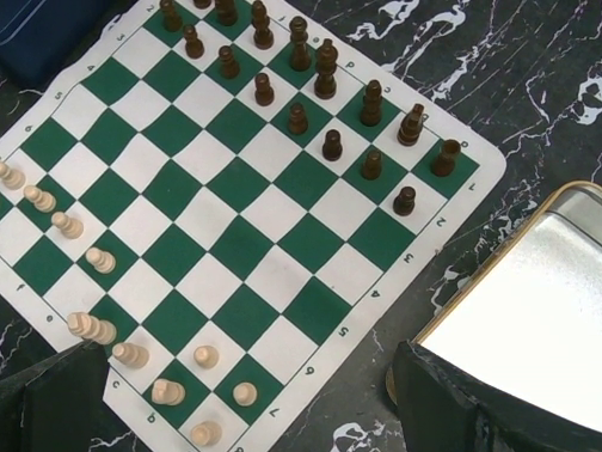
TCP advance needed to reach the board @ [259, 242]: 19.7 centimetres
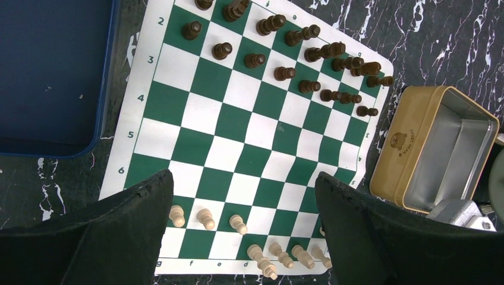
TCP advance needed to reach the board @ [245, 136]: 11.5 centimetres
